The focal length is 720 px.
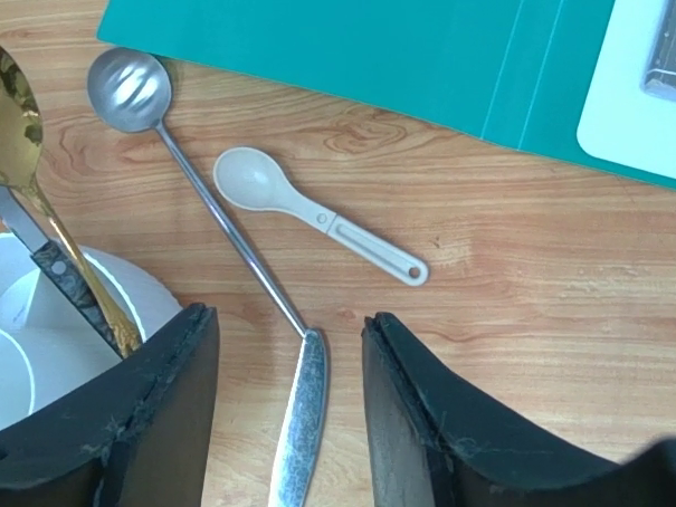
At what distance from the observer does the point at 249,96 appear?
424 millimetres

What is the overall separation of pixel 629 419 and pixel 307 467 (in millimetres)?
165

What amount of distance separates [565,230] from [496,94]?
0.082 meters

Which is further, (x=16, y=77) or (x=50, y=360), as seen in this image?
(x=50, y=360)

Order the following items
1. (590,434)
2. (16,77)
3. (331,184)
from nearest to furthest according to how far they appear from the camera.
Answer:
1. (16,77)
2. (590,434)
3. (331,184)

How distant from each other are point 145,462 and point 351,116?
345 mm

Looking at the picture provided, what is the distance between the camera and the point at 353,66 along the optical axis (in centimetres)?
40.0

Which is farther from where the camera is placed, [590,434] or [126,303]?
[590,434]

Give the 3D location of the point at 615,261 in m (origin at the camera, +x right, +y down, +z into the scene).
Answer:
(0.141, 0.004, 0.379)

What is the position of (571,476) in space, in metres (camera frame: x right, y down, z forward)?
(0.022, 0.021, 0.071)

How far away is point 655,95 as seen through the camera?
379mm

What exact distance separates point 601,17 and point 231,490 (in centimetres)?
32.6

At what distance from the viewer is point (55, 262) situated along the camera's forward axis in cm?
32.3

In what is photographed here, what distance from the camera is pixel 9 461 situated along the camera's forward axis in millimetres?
71

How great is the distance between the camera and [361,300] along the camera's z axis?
39.7 cm

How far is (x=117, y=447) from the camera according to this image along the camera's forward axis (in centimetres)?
7.8

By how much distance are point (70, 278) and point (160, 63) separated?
0.557 ft

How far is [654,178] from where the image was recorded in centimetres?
37.8

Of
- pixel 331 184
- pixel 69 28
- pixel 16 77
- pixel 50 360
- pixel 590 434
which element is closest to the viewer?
pixel 16 77

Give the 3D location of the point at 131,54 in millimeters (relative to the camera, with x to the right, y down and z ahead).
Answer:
(-122, -117, 414)

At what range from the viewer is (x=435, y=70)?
1.300 ft

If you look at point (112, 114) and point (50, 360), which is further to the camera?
point (112, 114)

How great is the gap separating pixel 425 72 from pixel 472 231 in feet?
0.298
